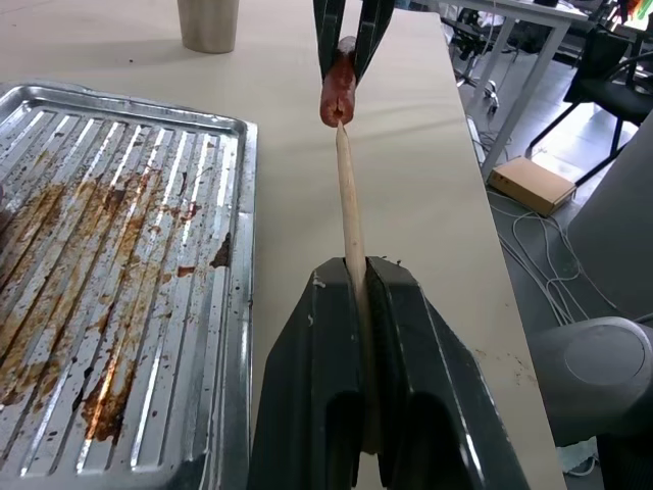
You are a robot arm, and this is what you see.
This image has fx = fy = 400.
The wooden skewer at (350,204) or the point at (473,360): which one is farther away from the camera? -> the wooden skewer at (350,204)
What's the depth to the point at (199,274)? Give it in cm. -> 16.3 cm
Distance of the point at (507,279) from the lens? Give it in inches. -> 8.0 in
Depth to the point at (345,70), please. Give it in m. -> 0.175 m
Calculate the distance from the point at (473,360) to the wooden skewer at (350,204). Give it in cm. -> 7.0 cm
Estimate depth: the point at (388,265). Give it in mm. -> 89 mm
